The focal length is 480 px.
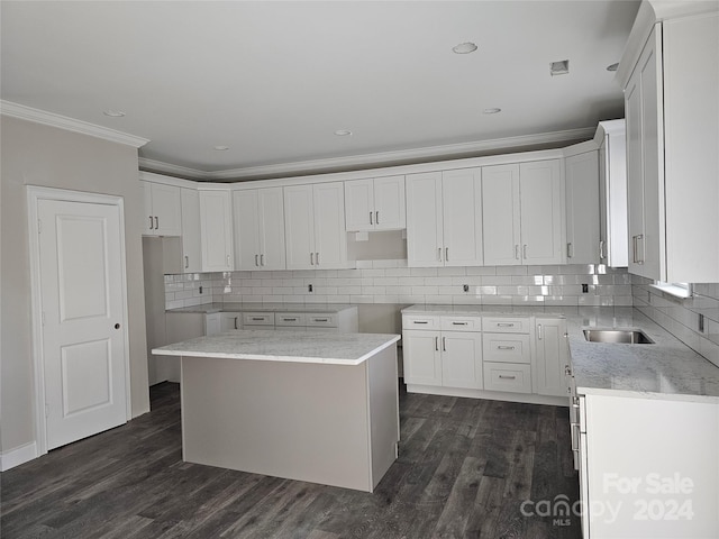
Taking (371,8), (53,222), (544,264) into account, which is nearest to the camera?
(371,8)

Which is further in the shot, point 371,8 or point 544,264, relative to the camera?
point 544,264

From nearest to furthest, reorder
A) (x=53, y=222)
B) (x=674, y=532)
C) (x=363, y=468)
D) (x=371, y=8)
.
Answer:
(x=674, y=532), (x=371, y=8), (x=363, y=468), (x=53, y=222)

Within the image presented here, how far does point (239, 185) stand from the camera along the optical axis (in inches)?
243

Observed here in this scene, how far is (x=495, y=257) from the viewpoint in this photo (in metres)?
5.03

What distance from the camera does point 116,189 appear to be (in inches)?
175

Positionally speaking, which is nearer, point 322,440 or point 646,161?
point 646,161

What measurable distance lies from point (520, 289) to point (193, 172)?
14.3 ft

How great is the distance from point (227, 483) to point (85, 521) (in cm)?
83

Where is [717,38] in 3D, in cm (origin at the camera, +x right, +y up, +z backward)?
(142, 91, -190)

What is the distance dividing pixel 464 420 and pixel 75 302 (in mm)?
3526

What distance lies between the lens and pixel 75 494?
3168mm

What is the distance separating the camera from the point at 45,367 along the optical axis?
12.5 feet

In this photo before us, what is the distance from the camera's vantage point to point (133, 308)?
4.61m

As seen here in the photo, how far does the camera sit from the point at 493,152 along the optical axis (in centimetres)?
530

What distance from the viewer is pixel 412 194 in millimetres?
5332

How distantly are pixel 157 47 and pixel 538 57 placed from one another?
7.55 ft

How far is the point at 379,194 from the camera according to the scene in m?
5.48

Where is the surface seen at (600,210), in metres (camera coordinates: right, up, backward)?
(2.17, 0.53, -4.32)

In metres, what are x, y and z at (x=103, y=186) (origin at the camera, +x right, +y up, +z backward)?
(-2.30, 0.74, -4.32)

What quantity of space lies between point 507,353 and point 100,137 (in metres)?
4.31

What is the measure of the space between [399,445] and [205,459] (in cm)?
147

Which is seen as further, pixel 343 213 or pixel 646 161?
pixel 343 213
